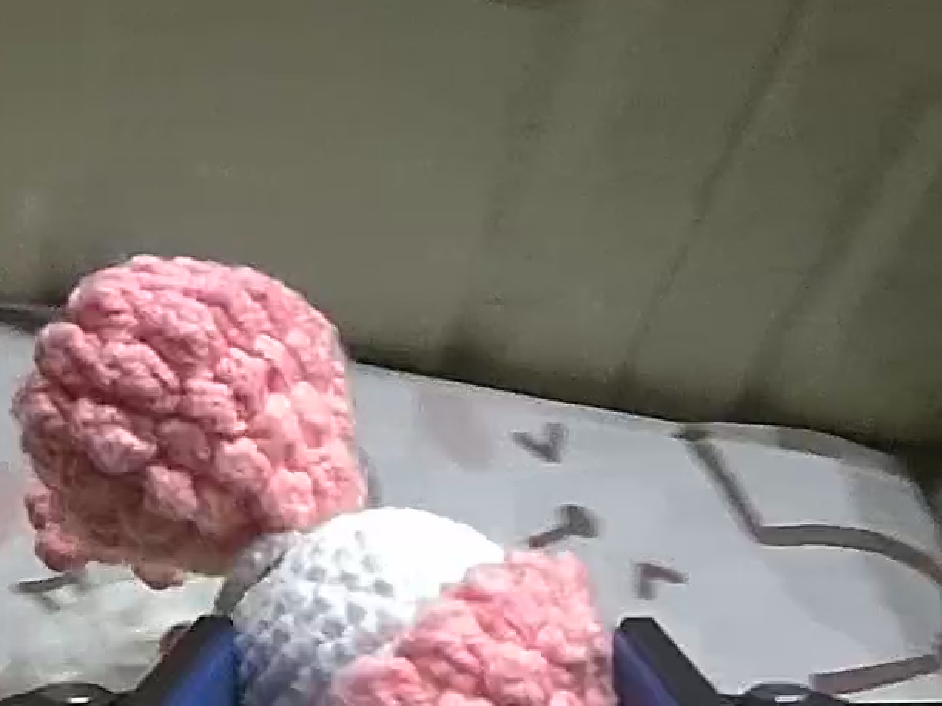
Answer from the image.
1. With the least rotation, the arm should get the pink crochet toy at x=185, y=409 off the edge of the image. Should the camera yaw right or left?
right
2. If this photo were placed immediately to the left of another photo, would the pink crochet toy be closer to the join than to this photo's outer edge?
no
